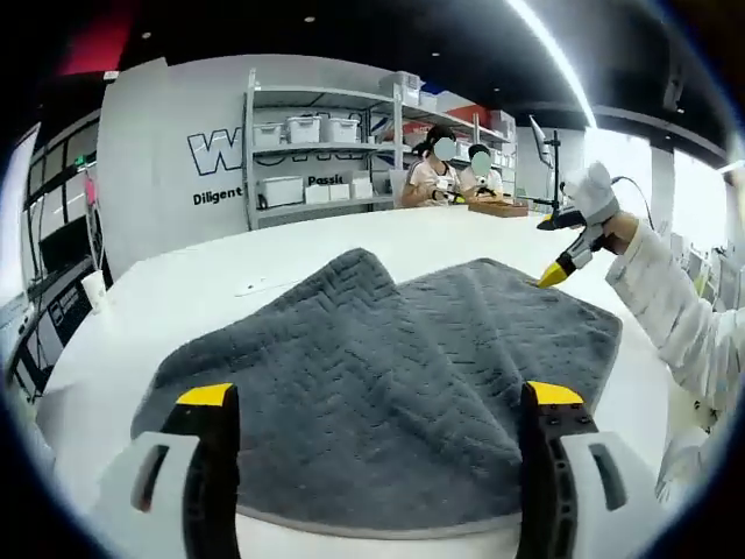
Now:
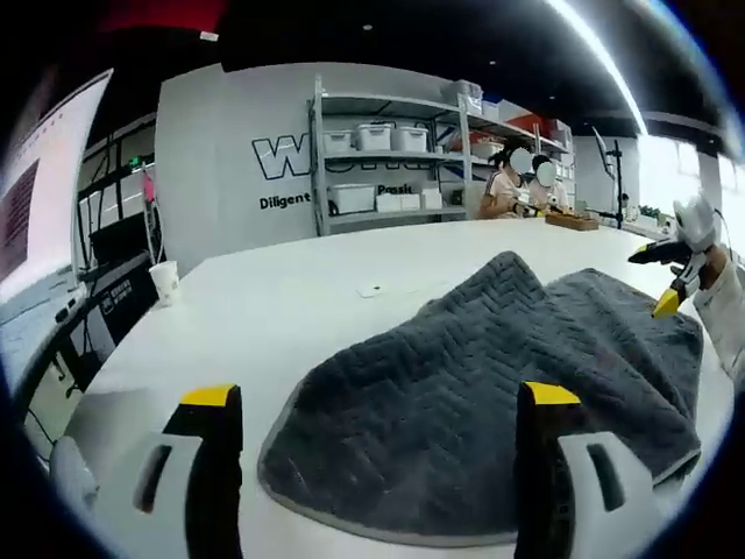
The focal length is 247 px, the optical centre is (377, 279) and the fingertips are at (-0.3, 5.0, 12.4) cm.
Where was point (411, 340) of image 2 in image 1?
[232, 337]
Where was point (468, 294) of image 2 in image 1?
[302, 293]
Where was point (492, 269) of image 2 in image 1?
[332, 268]
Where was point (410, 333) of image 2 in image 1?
[233, 330]
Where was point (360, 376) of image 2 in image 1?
[191, 365]
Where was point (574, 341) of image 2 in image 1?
[398, 344]
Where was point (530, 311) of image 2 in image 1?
[367, 309]
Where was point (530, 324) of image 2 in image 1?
[358, 323]
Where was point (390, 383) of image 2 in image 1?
[214, 372]
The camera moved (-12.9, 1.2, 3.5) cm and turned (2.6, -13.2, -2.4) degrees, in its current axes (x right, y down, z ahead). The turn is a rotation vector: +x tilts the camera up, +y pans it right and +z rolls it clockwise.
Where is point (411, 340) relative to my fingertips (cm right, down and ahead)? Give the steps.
Match in image 1: (232, 337)
Lens distortion: too large to triangulate
Depth by eye ≈ 21.0 cm
Right of the camera ≈ 3.0 cm
Down from the camera ≈ 5.3 cm
From the fingertips = (right, down, depth) − fingertips = (3.0, 5.3, 21.0) − (-0.3, 5.0, 12.4) = (3.3, 0.3, 8.6) cm
Would the fingertips close on that exact spot? no
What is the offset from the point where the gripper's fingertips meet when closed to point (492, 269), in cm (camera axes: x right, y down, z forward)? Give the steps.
Match in image 1: (332, 268)
Lens distortion: too large to triangulate
Depth by eye ≈ 28.8 cm
Right of the camera ≈ 14.7 cm
Down from the camera ≈ -1.3 cm
From the fingertips = (right, down, depth) − fingertips = (14.7, -1.3, 28.8) − (-0.3, 5.0, 12.4) = (15.0, -6.3, 16.4) cm
Would the fingertips close on that exact spot? no
